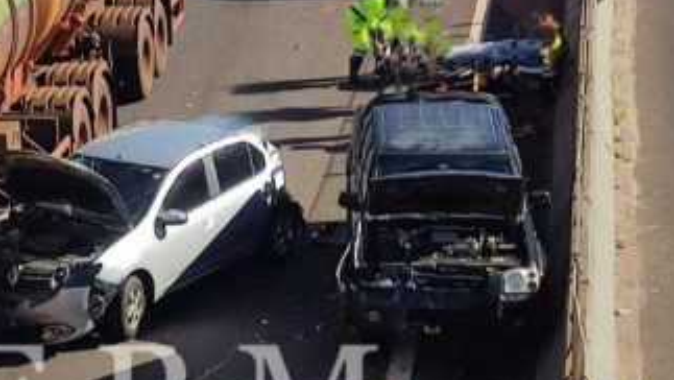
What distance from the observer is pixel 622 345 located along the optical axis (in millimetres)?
16819

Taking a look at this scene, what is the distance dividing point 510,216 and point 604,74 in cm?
620

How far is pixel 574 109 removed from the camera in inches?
814

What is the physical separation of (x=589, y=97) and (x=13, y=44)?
244 inches

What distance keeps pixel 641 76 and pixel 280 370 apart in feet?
31.9

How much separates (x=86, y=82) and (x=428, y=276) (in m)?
6.74

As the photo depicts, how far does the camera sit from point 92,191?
16.9 m

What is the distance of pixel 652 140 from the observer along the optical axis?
72.1 feet

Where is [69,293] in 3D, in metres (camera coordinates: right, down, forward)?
(-2.40, 0.93, 16.17)

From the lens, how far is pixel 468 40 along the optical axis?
85.5ft

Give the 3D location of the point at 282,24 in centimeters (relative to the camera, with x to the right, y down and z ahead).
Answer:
(-82, -249, 2728)

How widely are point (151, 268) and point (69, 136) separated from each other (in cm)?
358

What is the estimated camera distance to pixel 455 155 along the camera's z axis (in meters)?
17.5

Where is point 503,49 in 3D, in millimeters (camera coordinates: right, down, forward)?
(2111, -1793, 23436)

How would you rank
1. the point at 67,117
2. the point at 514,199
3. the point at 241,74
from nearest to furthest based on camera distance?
the point at 514,199 → the point at 67,117 → the point at 241,74

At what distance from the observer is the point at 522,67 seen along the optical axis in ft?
75.9

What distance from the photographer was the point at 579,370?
13341 mm

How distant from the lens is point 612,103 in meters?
22.8

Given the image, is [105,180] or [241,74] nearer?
[105,180]

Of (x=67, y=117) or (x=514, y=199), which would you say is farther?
(x=67, y=117)

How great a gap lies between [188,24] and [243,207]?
967 centimetres

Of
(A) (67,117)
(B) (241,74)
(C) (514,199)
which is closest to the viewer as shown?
(C) (514,199)
